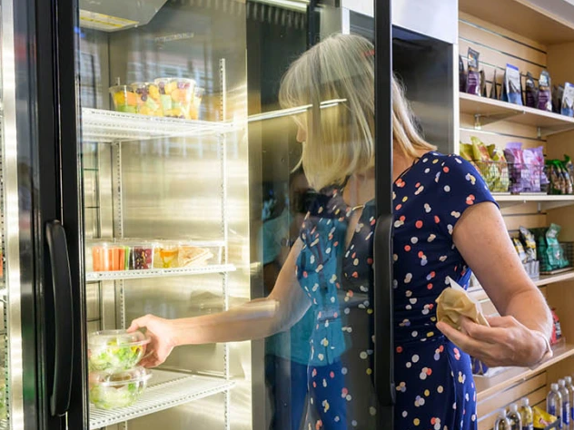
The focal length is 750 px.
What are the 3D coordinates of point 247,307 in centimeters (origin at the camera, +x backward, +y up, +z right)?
(-172, -21, -9)

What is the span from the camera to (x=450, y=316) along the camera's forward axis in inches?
56.9

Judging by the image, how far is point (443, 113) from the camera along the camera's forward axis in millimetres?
2665

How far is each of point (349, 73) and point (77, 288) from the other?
0.71 metres

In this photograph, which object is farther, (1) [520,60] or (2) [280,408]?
(1) [520,60]

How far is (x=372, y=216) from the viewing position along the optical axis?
1547 millimetres

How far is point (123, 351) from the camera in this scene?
67.3 inches

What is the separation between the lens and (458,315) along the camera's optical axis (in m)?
1.44

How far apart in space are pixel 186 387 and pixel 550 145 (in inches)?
133

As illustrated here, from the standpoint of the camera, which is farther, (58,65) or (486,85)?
(486,85)

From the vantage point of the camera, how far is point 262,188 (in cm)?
171

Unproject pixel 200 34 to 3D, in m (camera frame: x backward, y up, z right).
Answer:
(-1.75, 0.42, -0.20)

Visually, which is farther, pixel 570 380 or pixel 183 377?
pixel 570 380

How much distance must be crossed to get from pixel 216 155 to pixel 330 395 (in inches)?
24.1

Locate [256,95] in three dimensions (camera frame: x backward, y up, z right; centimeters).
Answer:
(-171, 27, -7)

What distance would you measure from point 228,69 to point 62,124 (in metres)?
0.42

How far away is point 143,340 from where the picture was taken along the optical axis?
5.64 feet

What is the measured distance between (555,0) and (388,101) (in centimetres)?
252

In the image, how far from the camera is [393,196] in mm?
1625

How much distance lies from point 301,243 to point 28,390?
0.66 metres

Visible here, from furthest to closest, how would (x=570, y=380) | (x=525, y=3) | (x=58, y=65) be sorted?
(x=570, y=380)
(x=525, y=3)
(x=58, y=65)

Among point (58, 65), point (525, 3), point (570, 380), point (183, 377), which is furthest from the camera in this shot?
point (570, 380)

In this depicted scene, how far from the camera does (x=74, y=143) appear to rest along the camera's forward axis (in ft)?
4.99
